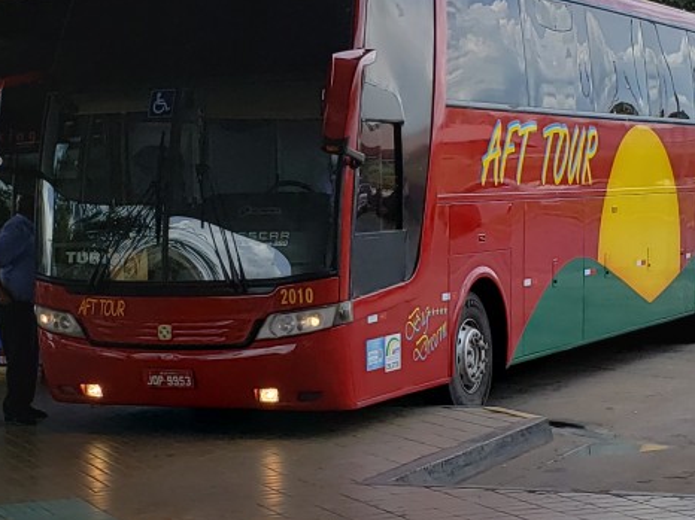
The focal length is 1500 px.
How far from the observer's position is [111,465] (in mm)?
10194

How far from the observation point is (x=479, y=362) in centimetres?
1279

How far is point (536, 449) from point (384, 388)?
1209 mm

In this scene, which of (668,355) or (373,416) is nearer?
(373,416)

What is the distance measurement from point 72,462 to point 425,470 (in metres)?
2.47

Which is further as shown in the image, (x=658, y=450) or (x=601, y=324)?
(x=601, y=324)

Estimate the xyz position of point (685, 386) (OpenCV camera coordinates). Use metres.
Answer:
(3.26, 1.22, 14.51)

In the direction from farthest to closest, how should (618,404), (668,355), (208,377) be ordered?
(668,355)
(618,404)
(208,377)

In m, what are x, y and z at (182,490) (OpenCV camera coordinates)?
(-1.01, 1.42, 9.26)

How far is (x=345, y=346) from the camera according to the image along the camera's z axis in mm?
10695

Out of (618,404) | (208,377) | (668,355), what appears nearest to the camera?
(208,377)

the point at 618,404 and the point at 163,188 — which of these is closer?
the point at 163,188

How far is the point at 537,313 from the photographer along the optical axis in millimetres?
13910

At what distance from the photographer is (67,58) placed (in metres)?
11.5

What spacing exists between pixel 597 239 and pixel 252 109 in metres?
5.59

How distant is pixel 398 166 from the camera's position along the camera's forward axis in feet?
37.5

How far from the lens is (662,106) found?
56.1ft

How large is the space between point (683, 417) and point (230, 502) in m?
5.11

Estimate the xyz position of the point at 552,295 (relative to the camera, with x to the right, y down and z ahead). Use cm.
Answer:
(194, 34, 1422)

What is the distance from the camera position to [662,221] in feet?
56.0

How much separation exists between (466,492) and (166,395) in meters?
2.83

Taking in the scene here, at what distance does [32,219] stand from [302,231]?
3.04m

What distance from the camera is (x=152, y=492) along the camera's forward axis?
9253mm
